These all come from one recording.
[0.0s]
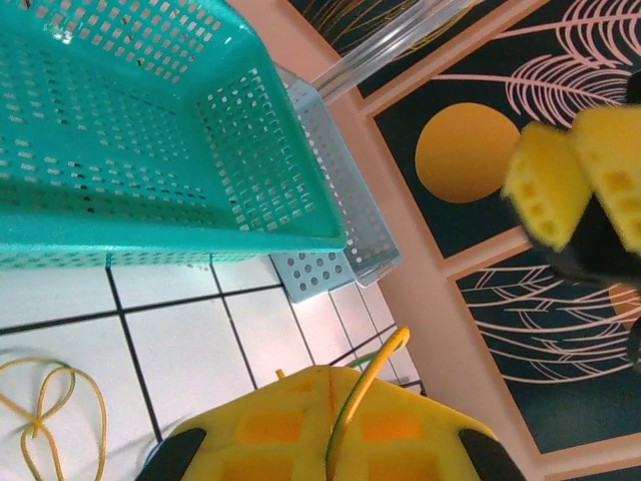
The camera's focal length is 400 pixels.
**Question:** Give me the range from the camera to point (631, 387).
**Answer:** 588 mm

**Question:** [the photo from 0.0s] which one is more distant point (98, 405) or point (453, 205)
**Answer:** point (453, 205)

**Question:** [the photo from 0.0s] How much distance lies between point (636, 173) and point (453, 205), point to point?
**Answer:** 571 mm

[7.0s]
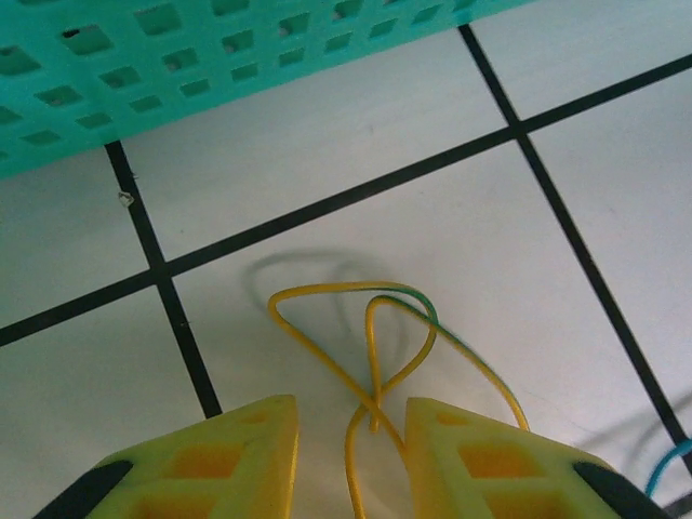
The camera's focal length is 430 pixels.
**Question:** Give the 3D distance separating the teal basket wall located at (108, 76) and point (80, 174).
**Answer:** 45 mm

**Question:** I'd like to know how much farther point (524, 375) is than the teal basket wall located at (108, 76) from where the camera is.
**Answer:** 34 mm

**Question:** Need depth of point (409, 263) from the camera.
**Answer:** 107 mm

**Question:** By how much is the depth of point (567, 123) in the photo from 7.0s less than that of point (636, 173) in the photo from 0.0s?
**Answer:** 34 mm

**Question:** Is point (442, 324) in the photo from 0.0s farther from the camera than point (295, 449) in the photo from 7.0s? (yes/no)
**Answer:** yes

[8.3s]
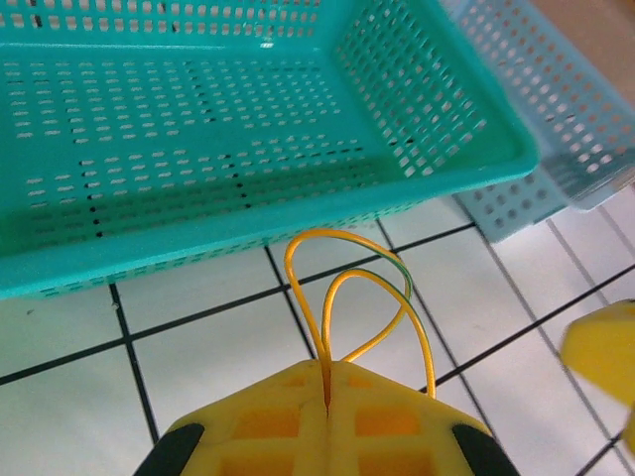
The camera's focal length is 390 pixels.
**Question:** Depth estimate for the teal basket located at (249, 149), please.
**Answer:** 309 mm

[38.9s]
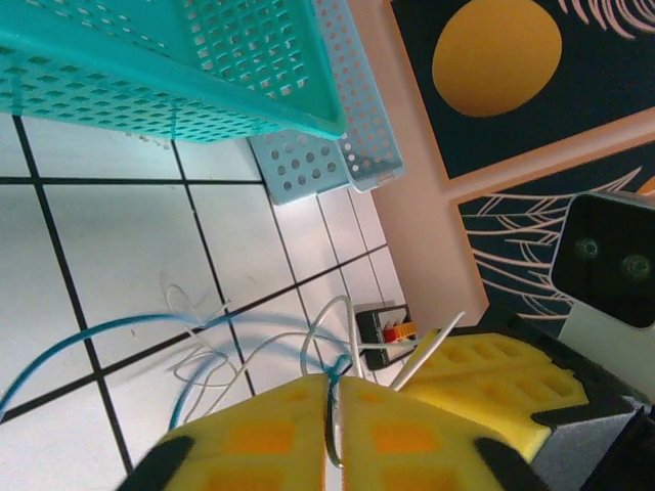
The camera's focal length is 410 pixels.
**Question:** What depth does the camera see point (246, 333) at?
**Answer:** 299 mm

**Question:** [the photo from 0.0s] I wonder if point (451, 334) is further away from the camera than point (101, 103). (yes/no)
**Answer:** yes

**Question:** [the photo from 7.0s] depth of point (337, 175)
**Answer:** 110 mm

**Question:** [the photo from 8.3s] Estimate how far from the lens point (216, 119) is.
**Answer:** 311 mm

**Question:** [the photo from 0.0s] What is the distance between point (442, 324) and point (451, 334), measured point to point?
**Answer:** 23 mm

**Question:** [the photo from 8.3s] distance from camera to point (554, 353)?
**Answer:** 324 mm

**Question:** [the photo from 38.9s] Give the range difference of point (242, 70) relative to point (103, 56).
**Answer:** 189 mm

